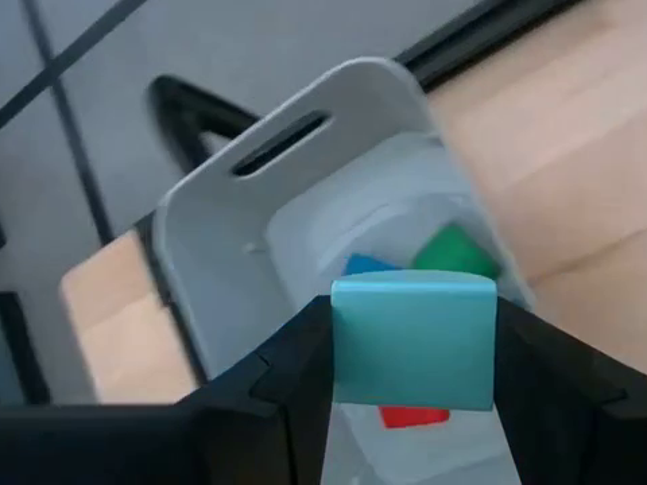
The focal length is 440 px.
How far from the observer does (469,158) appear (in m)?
0.23

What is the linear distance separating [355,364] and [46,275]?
1.95 metres

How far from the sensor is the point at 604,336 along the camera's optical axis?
19.9cm

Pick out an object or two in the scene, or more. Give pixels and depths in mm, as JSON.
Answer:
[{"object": "teal block", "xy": [413, 338], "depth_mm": 92}]

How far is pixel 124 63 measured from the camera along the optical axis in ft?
5.14

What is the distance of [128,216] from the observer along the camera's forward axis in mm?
1555

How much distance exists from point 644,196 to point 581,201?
2.7cm

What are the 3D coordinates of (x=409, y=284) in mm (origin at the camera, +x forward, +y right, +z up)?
(93, 19, -9)

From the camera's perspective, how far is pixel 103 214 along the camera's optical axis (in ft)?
5.27

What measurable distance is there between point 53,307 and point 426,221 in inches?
72.74

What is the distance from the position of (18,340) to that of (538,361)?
1.97 m

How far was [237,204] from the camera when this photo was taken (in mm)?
238

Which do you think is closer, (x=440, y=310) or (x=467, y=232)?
(x=440, y=310)

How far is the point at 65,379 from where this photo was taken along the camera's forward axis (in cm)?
169.4

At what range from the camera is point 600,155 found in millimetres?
200

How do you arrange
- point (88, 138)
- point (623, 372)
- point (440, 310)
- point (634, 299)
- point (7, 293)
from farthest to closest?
point (7, 293)
point (88, 138)
point (634, 299)
point (440, 310)
point (623, 372)

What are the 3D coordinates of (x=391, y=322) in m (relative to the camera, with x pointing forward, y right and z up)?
(0.093, 0.015, -0.017)

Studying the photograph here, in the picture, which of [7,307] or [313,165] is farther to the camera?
[7,307]
